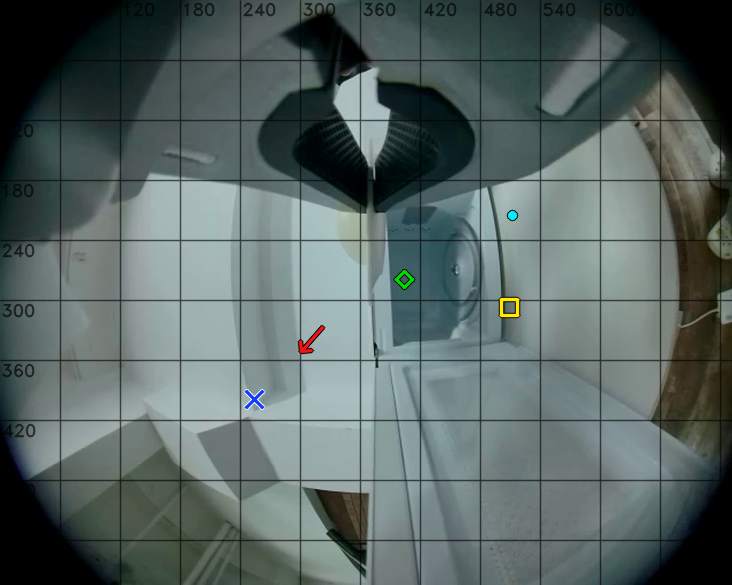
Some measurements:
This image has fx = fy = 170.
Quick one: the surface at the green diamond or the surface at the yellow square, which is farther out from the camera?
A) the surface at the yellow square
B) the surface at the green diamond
B) the surface at the green diamond
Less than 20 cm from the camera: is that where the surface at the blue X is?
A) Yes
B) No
B) No
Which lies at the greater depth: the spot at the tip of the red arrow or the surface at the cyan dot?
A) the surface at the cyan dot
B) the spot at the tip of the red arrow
B) the spot at the tip of the red arrow
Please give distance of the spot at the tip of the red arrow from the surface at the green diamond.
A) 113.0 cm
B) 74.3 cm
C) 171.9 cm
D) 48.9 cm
D) 48.9 cm
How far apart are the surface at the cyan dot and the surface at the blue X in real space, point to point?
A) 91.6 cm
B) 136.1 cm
A) 91.6 cm
